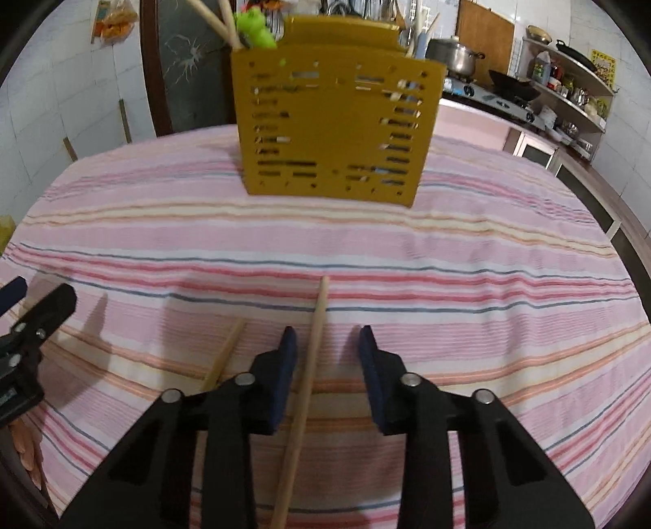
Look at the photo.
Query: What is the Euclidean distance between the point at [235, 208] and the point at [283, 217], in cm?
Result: About 4.4 centimeters.
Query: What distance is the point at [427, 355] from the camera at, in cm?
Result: 12.2 centimeters.
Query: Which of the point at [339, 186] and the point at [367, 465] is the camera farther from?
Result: The point at [339, 186] is farther.
